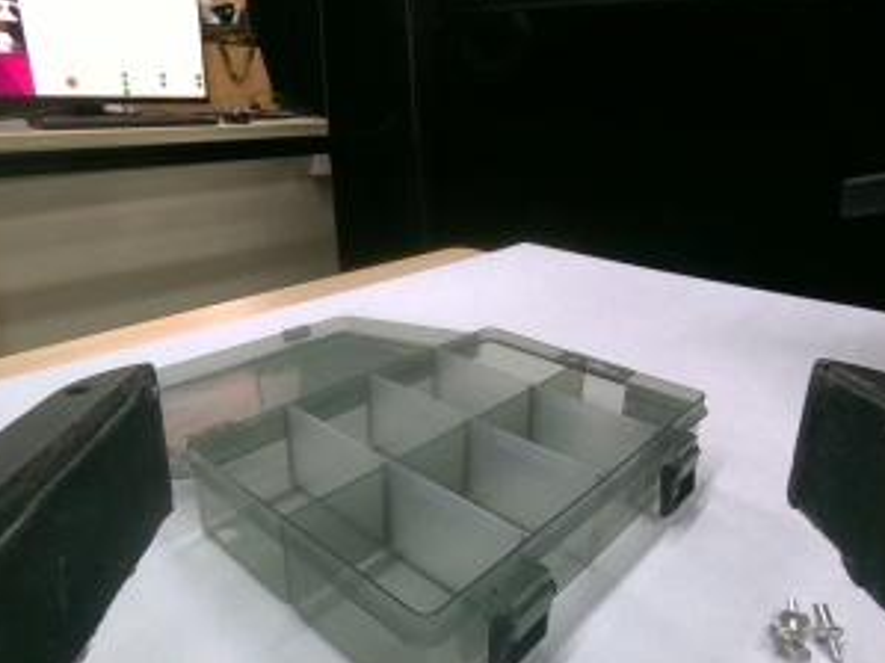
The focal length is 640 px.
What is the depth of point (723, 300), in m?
0.566
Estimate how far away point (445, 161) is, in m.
1.433
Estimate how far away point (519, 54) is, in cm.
120.5
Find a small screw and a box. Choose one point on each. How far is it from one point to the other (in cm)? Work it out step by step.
Small screw: pixel (830, 631), depth: about 21.7 cm
Box: pixel (442, 460), depth: about 26.7 cm
Difference in the image plane: about 13.9 cm
Depth difference = 26.7 - 21.7 = 5.0 cm
Total distance = sqrt(difference in the image plane^2 + depth difference^2) = sqrt(13.9^2 + 5.0^2) = 14.8 cm
